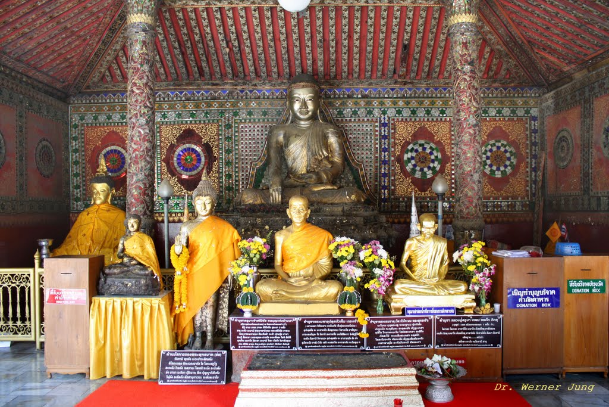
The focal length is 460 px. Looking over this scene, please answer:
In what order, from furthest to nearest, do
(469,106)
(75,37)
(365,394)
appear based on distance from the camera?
(75,37) → (469,106) → (365,394)

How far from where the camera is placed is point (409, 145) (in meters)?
9.82

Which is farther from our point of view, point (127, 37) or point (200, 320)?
point (127, 37)

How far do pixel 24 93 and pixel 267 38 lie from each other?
15.1 feet

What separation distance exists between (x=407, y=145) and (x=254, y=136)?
3.26 m

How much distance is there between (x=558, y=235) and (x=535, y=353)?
350 centimetres

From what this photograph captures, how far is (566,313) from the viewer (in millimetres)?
5188

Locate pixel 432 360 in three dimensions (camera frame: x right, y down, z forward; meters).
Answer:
(1.28, 1.57, 4.62)

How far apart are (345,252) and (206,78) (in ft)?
20.1

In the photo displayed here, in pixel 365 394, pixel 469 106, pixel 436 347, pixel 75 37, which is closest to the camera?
pixel 365 394

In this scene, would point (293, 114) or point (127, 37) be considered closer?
point (127, 37)

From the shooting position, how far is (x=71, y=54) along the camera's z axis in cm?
888

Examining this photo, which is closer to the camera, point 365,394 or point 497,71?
point 365,394

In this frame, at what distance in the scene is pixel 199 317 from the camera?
17.8 feet

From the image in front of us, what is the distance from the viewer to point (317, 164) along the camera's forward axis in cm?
919

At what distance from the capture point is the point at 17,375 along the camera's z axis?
526cm

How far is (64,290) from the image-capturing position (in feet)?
17.0

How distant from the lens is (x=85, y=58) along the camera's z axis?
921 centimetres

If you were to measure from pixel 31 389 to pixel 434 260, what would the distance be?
4636 mm

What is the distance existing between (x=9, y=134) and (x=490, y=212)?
30.2 ft

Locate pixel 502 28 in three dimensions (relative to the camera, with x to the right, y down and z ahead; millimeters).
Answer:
(3728, -3276, 8703)

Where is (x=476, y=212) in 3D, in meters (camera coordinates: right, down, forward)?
(2.60, 0.13, 7.00)

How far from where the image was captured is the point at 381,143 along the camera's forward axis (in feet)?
32.2
